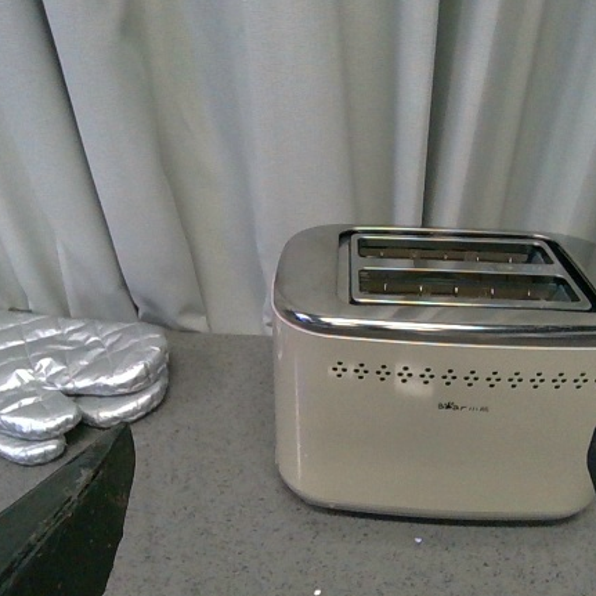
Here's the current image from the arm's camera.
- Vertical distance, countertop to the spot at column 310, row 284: 18.3 cm
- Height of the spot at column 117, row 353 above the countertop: 4.5 cm
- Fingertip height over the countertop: 28.2 cm
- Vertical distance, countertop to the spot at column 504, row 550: 0.0 cm
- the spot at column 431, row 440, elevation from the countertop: 9.1 cm
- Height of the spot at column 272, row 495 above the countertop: 0.0 cm
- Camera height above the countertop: 35.3 cm
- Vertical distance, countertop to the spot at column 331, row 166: 20.0 cm
